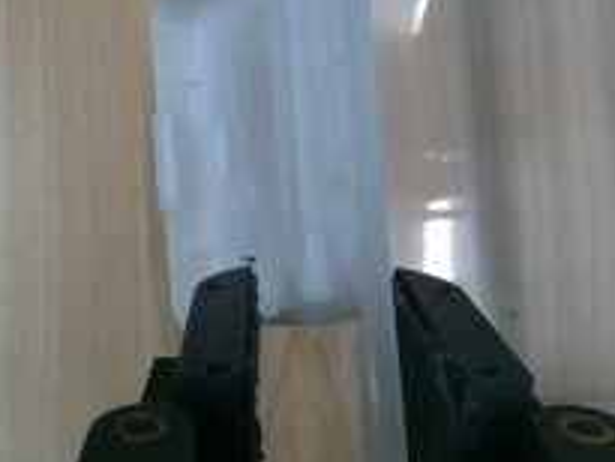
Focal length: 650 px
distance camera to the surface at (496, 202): 18.5 centimeters
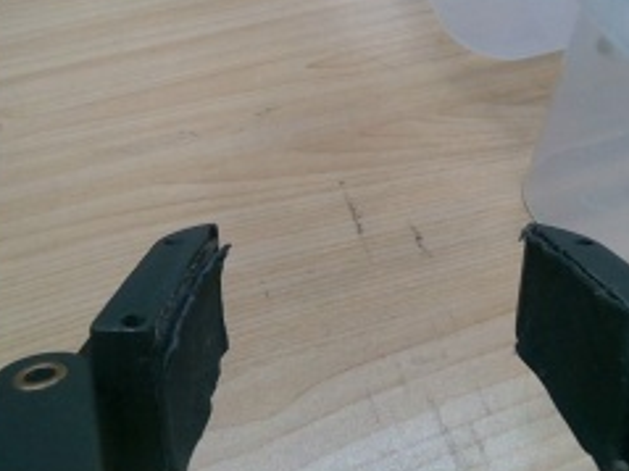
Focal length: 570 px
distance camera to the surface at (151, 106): 28.0 centimeters
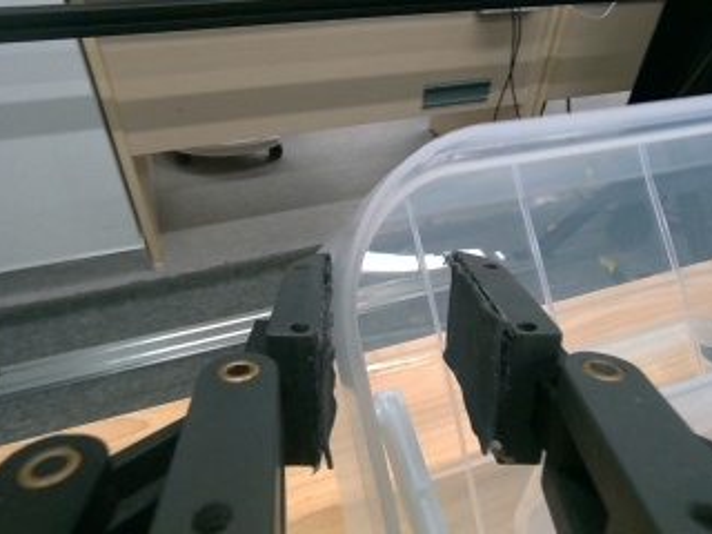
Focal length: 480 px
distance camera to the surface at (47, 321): 115.1 centimeters
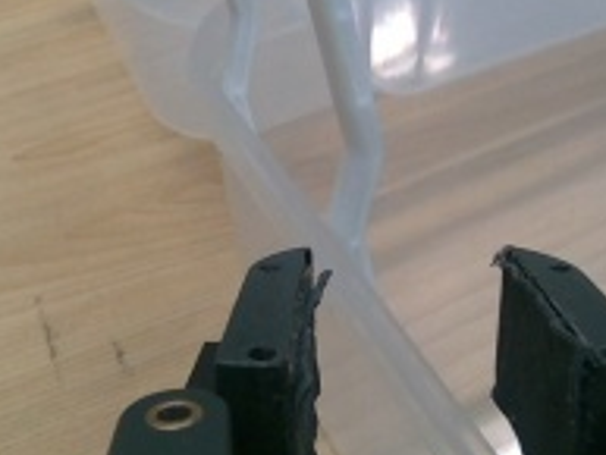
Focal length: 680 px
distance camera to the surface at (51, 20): 37.8 centimeters
